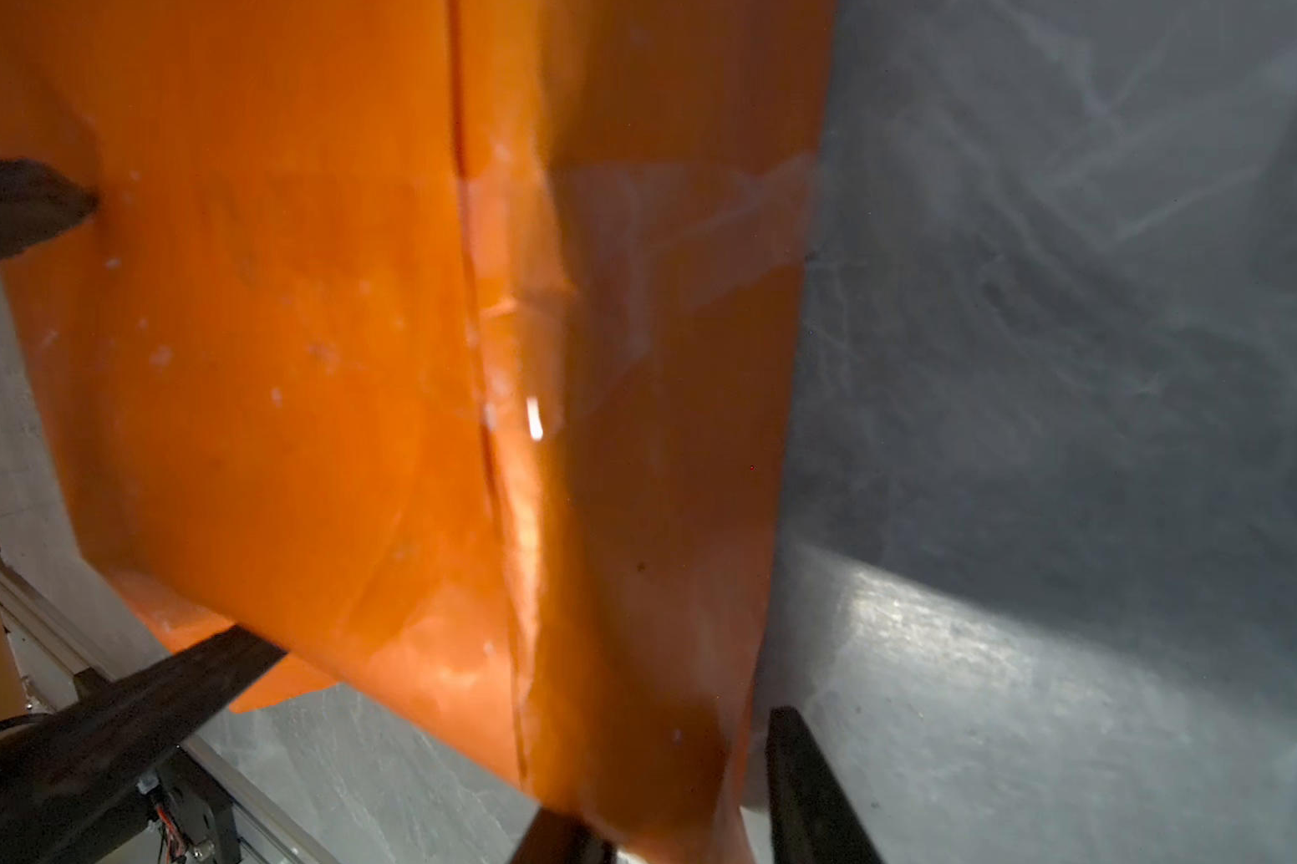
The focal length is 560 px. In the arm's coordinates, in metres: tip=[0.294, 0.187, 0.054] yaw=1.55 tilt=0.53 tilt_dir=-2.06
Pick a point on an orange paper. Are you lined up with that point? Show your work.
Orange paper: at (256, 321)
Where the gripper would land: (697, 740)
Error right in the picture ≈ -0.051 m
Error up in the picture ≈ 0.065 m
Picture right, in the arm's axes = (cos(yaw), sin(yaw)) = (cos(1.55), sin(1.55)) = (0.021, 1.000)
Picture up, in the arm's axes = (-sin(yaw), cos(yaw)) = (-1.000, 0.021)
Move = error right × picture right + error up × picture up = -0.051 × (0.021, 1.000) + 0.065 × (-1.000, 0.021) = (-0.066, -0.050) m
Goal = tip + move = (0.294, 0.187) + (-0.066, -0.050) = (0.228, 0.137) m
Length of the move = √((-0.066)² + (-0.050)²) = 0.083 m
Lined up (within 0.02 m)? 0.083 ≥ 0.02, so no
